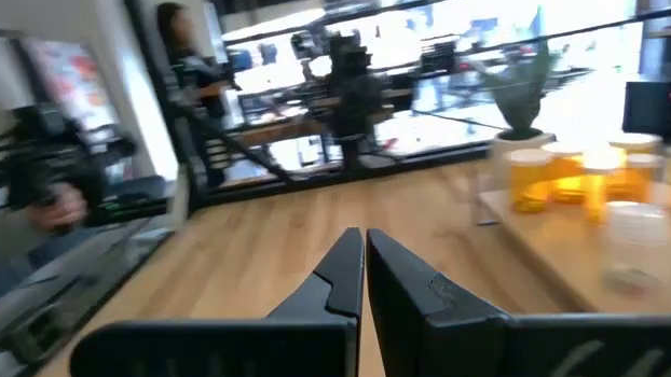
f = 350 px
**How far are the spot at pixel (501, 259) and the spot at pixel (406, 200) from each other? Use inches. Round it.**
Roughly 9 inches.

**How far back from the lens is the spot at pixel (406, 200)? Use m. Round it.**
Roughly 0.61 metres.

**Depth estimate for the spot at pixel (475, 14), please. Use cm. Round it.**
Roughly 275 centimetres.

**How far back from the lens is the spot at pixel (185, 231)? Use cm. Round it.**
Roughly 69 centimetres.

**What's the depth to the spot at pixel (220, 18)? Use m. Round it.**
Roughly 2.98 metres.

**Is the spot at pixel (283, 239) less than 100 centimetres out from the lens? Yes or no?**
Yes.

